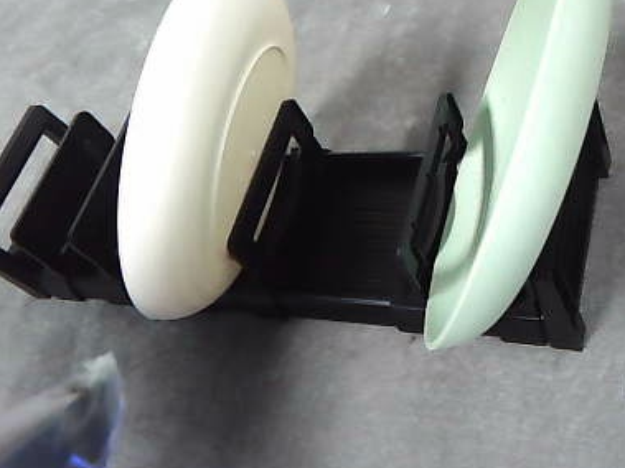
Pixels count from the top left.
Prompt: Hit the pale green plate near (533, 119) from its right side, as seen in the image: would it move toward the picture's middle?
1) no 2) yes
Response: 2

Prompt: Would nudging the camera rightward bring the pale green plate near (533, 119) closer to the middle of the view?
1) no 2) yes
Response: 2

